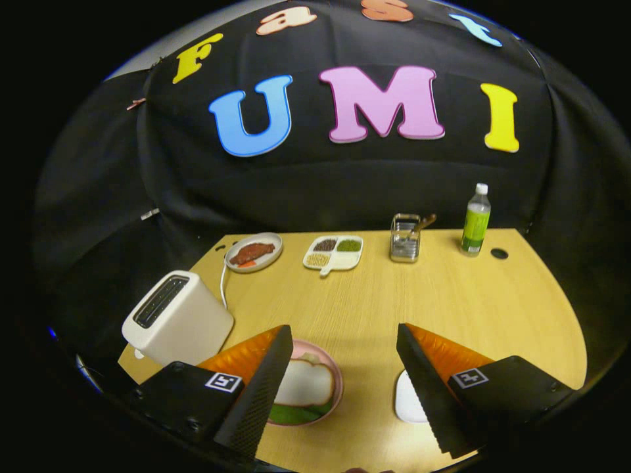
Input: How far from the camera would you say the spot at pixel (x=522, y=306) is?
A: 0.27 metres
B: 0.41 metres
C: 0.18 metres
Output: A
Input: Who's farther from the camera here, the spot at pixel (x=341, y=368) or the spot at pixel (x=218, y=318)?
A: the spot at pixel (x=341, y=368)
B: the spot at pixel (x=218, y=318)
Output: B
Input: Tell me how far into the scene the spot at pixel (x=246, y=322) sits, measured from the camera.
A: 0.43 metres
B: 0.29 metres
Output: A
Input: Which sits further from the lens, the spot at pixel (x=171, y=286) or the spot at pixel (x=240, y=120)?
A: the spot at pixel (x=171, y=286)
B: the spot at pixel (x=240, y=120)
Output: B
Input: Guess how far the spot at pixel (x=169, y=279) is from the lens.
A: 0.10 metres
B: 0.68 metres
C: 0.19 metres
D: 0.36 metres
Output: D
Input: In the actual world, the spot at pixel (x=341, y=368) is how far from the spot at pixel (x=169, y=279)?
A: 0.38 metres
B: 0.12 metres
C: 0.68 metres
D: 0.21 metres
Output: A
